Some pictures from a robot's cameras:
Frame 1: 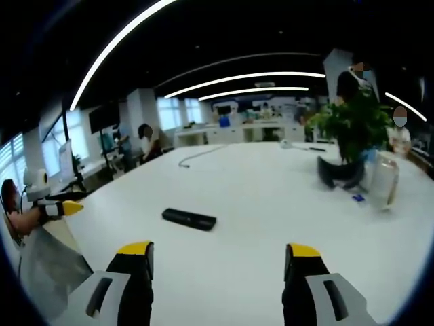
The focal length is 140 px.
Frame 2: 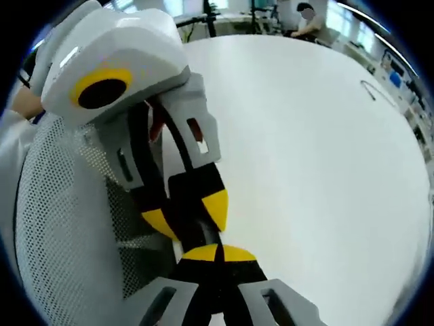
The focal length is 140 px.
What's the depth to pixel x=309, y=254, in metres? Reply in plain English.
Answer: Around 0.11 m.
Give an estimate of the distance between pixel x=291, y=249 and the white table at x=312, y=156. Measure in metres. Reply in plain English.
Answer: Looks like 0.12 m.
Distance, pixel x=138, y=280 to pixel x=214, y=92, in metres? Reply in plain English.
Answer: Roughly 0.30 m.
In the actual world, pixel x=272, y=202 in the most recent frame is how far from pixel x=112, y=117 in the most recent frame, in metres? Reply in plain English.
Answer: About 0.16 m apart.
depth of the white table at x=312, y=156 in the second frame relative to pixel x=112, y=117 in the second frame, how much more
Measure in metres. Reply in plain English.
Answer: Roughly 0.08 m.
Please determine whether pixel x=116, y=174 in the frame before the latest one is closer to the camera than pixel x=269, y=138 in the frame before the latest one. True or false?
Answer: True.
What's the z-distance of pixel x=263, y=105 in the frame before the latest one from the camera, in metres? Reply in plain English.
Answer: It's roughly 4.92 m from the lens.
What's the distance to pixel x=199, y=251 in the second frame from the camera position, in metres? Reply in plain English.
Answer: That's 0.09 m.
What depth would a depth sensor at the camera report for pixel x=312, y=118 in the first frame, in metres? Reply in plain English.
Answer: It's roughly 0.45 m from the lens.
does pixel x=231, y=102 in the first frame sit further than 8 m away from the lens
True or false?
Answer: False.
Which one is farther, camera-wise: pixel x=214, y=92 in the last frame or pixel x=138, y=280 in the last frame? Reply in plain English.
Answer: Pixel x=214, y=92 in the last frame is the farther one.
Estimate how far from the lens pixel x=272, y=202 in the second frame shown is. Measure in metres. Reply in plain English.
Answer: It's roughly 0.14 m from the lens.
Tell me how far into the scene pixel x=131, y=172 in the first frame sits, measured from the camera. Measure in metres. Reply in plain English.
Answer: Its depth is about 0.85 m.
